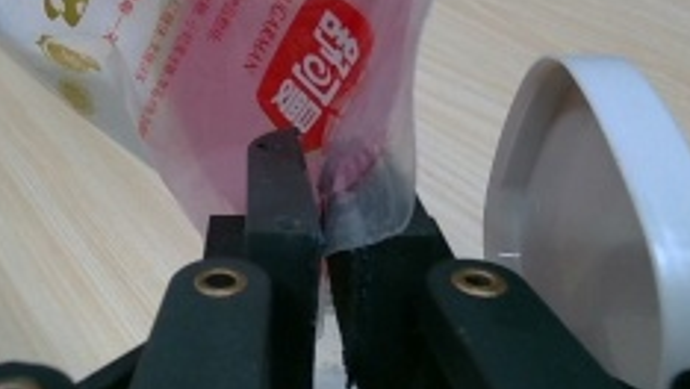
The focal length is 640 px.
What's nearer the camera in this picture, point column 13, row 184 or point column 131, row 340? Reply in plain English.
Between point column 13, row 184 and point column 131, row 340, the lens is nearest to point column 131, row 340.
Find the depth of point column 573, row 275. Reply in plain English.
Relative to the camera, point column 573, row 275 sits at a depth of 0.152 m.
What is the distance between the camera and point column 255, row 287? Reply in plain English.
The distance from the camera to point column 255, row 287 is 0.071 m.
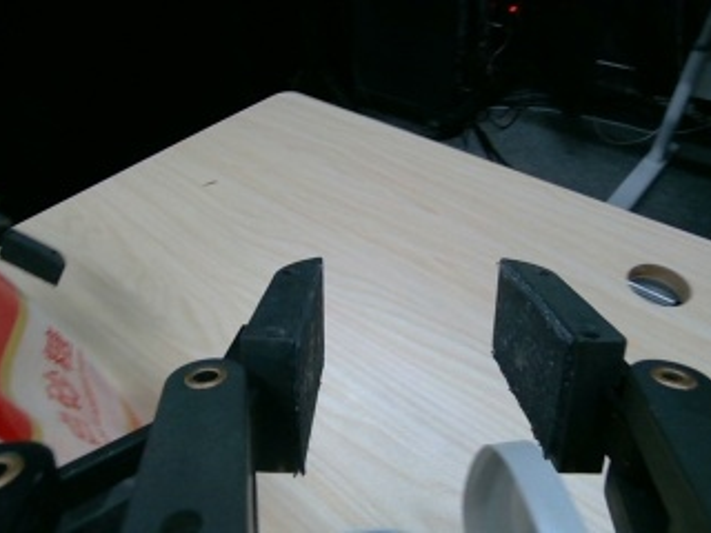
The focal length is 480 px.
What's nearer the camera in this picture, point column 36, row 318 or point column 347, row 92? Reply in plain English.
Between point column 36, row 318 and point column 347, row 92, the lens is nearest to point column 36, row 318.
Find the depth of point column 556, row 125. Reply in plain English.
Relative to the camera, point column 556, row 125 sits at a depth of 1.739 m.
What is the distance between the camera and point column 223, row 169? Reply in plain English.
The distance from the camera to point column 223, row 169 is 0.563 m.
